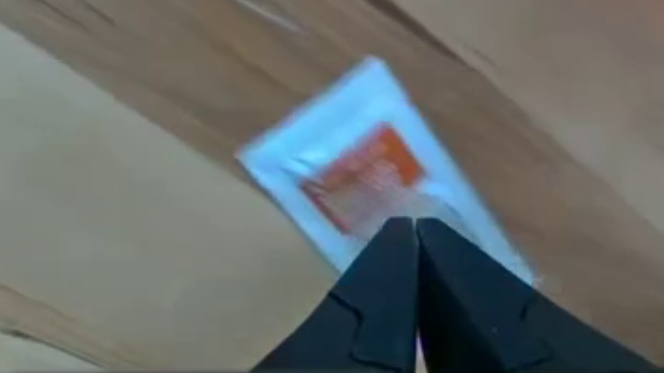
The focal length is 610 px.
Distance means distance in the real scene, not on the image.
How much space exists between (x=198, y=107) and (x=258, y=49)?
17mm

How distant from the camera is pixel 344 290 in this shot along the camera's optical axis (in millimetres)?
78

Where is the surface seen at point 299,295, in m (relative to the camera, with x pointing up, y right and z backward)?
(-0.024, -0.007, -0.139)

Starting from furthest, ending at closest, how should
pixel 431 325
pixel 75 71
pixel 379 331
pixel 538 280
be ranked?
pixel 538 280 → pixel 75 71 → pixel 431 325 → pixel 379 331

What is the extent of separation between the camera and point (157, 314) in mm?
137

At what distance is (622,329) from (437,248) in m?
0.091

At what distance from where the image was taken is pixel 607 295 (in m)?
0.150

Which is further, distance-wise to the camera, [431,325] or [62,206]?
[62,206]

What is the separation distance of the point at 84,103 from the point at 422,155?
68 millimetres

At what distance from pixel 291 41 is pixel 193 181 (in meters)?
0.035

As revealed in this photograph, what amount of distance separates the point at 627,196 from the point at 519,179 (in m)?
0.028

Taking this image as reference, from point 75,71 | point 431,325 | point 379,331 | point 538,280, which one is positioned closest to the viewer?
point 379,331

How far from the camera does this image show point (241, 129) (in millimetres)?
122

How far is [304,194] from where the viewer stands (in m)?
0.129

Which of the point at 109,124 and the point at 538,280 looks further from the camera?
the point at 538,280

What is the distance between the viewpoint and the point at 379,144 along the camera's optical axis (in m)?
0.127

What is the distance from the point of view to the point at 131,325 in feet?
0.453

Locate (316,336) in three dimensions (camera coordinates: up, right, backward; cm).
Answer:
(-1.6, -0.2, -6.6)

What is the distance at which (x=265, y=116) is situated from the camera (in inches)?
4.77

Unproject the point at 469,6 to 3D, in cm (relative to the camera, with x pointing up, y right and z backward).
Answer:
(3.5, 2.7, -11.6)

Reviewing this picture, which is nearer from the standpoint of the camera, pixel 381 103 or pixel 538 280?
pixel 381 103

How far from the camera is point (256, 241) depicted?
0.132 meters
